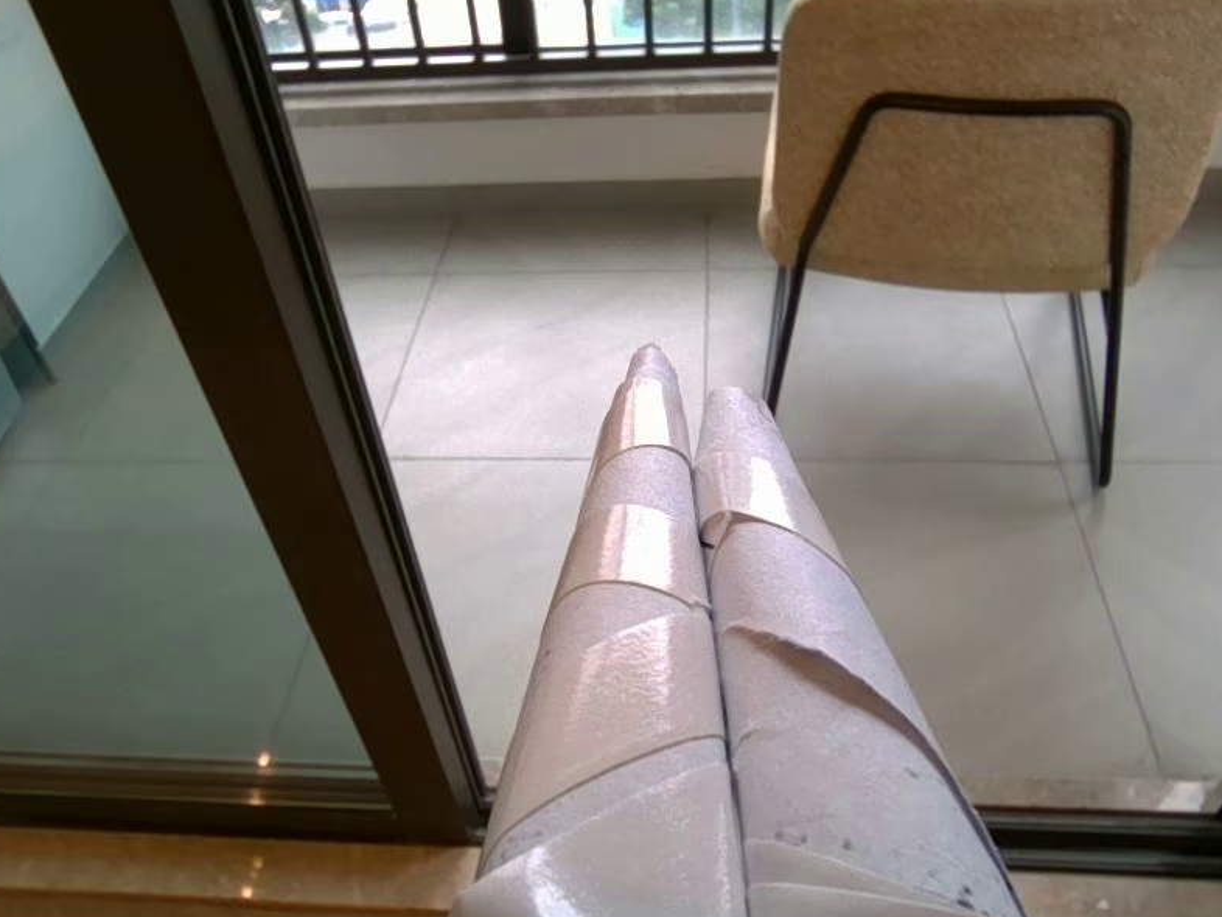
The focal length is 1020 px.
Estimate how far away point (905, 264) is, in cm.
145.2
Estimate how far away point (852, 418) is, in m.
1.796
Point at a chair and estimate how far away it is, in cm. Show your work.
Position in the image: (991, 125)
Opposite edges: (772, 101), (1177, 231)
Apparent size = sqrt((1177 - 772)^2 + (231 - 101)^2) = 425 px
True size: about 56.3 cm
Distance = focal length * true size / apparent size = 1020 * 56.3 / 425 = 135.1 cm
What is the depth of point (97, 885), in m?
1.238
